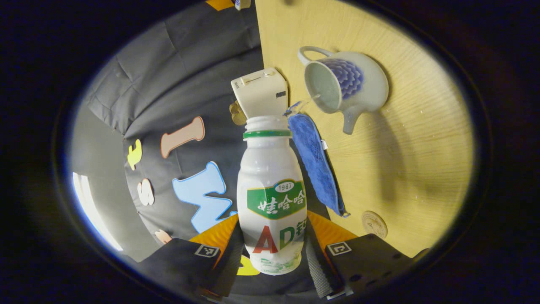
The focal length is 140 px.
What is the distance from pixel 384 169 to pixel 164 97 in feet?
2.90

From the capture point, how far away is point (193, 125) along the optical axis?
0.55 metres

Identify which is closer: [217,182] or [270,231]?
[270,231]

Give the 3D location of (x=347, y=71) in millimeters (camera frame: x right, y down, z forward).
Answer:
(56, -69, 68)

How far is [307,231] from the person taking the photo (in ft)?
0.31

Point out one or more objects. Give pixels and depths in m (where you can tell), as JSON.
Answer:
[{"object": "round coaster", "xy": [374, 223]}, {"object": "white water bottle", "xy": [272, 185]}, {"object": "lidless white-and-blue teapot", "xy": [350, 84], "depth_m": 0.072}]

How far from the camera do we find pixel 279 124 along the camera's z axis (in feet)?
0.31

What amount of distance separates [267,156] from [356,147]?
18.4 centimetres

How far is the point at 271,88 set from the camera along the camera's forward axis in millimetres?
328

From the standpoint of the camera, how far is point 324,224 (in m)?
0.10

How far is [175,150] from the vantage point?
0.55 metres

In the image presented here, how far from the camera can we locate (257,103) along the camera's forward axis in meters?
0.35

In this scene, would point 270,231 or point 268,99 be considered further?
point 268,99

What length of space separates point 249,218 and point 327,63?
144mm

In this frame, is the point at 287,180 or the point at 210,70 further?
the point at 210,70

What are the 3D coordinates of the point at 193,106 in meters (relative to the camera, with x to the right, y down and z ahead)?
(-0.355, -0.251, 0.511)

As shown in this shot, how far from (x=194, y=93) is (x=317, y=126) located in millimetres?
546

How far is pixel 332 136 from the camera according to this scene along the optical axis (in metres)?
0.26
